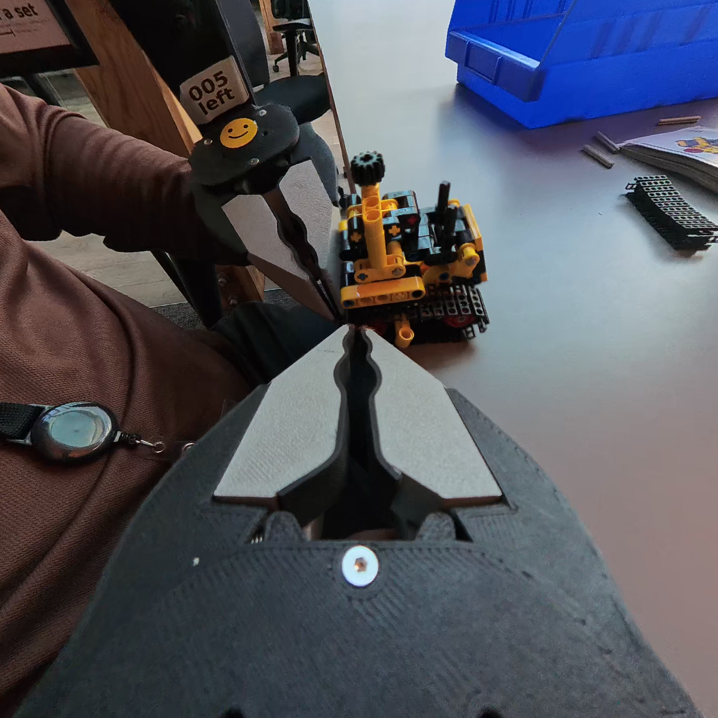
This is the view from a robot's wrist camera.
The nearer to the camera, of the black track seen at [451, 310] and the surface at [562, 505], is the surface at [562, 505].
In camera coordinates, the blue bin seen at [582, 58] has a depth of 26.9 cm.
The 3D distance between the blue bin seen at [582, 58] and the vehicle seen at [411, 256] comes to 31.4 cm.
